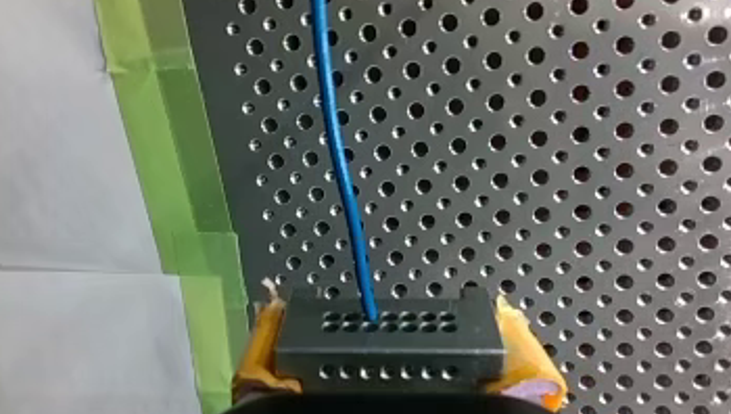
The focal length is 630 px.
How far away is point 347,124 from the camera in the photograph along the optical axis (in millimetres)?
333

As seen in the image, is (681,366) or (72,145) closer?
(681,366)

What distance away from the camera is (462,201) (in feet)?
1.09

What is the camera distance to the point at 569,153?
0.32 m

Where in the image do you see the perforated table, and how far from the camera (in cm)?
(612, 178), 31.4 cm

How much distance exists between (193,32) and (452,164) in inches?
5.95

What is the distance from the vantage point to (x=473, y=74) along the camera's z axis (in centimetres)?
31.3

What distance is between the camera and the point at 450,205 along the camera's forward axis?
0.34m

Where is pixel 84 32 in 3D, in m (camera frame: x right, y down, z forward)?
(-0.151, -0.093, 0.348)

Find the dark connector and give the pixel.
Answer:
(389, 331)

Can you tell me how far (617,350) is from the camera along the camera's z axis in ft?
1.12

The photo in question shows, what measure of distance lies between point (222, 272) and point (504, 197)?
17.0 cm

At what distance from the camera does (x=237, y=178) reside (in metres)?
0.35

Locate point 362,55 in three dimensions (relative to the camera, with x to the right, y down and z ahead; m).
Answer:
(-0.001, -0.076, 0.321)

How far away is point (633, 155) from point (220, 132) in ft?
0.71

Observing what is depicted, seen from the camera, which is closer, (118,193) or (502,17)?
(502,17)

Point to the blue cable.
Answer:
[339, 147]

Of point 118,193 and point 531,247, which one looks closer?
point 531,247

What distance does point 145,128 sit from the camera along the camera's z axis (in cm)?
35.7

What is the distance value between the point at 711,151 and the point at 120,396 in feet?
1.27
